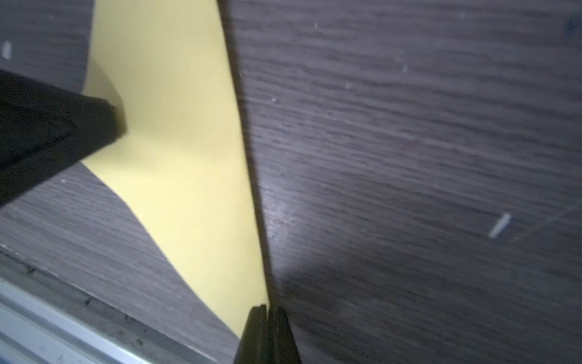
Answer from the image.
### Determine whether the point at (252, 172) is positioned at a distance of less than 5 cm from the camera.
No.

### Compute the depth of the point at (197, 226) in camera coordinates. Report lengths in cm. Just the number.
11

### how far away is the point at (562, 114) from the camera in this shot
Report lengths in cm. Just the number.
7

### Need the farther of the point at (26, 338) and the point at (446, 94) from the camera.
point at (26, 338)

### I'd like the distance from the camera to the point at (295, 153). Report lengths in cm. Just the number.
9

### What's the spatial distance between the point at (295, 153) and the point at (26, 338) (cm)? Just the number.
21

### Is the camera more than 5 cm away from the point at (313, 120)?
Yes.

